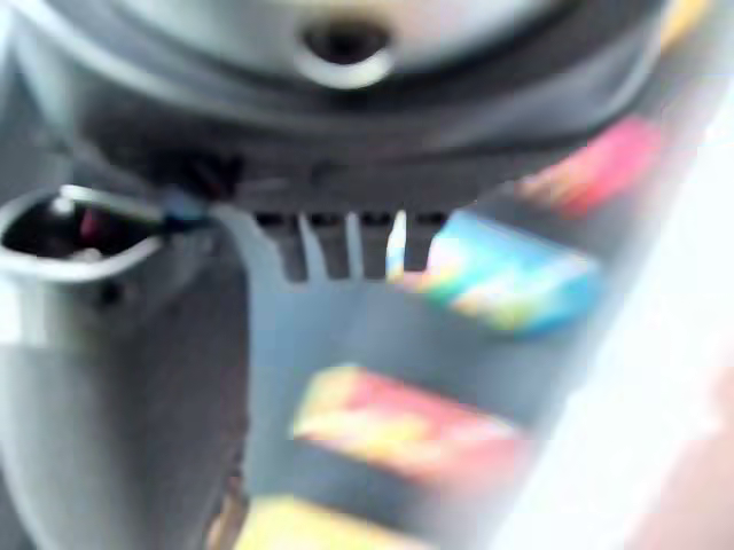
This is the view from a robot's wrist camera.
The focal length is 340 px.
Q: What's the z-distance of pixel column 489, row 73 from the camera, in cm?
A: 4.8
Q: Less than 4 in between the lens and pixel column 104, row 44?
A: yes
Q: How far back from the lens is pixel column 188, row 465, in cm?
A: 6.9
